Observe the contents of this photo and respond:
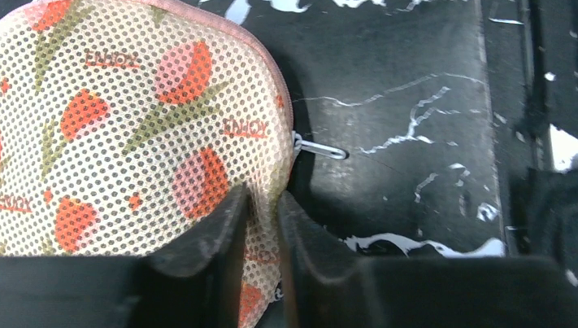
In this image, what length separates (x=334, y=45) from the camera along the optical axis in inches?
6.19

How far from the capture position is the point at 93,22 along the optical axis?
0.460 feet

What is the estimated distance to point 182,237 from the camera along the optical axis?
9.2 cm

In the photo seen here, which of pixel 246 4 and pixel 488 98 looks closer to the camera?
pixel 488 98

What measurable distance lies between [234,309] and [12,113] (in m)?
0.128

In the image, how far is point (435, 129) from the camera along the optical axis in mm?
143

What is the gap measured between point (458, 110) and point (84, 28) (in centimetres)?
15.6

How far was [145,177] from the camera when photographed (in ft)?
0.446

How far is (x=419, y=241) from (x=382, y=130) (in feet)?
0.155

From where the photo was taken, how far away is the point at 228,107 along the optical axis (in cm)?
14.5

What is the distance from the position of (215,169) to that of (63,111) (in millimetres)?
66

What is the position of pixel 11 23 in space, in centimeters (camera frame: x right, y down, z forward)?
(-11.9, -6.0, 14.0)

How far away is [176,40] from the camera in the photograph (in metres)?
0.144

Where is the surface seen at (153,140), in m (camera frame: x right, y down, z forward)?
(-0.055, -0.010, 0.138)

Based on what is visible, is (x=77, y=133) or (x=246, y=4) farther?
(x=246, y=4)

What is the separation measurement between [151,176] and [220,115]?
37 mm

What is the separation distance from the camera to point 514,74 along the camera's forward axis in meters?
0.136

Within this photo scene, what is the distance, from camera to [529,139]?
134 mm

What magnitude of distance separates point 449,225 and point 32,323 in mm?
141

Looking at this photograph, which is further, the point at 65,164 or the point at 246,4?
the point at 246,4

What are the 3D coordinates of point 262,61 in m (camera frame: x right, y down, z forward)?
(-0.011, -0.043, 0.147)
